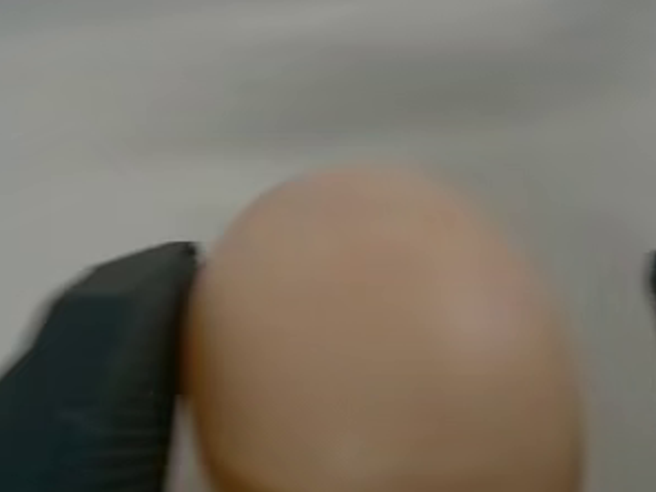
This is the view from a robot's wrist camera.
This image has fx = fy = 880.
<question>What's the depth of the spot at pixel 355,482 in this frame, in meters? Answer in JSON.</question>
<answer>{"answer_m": 0.075}</answer>
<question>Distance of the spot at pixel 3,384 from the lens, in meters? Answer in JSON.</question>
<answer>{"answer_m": 0.070}</answer>
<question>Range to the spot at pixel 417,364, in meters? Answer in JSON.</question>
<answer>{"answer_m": 0.079}</answer>
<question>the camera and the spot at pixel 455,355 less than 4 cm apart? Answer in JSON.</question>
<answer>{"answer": false}</answer>
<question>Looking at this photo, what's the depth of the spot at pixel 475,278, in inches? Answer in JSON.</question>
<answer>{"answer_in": 3.4}</answer>
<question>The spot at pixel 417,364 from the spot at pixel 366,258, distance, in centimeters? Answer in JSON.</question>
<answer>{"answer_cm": 1.3}</answer>
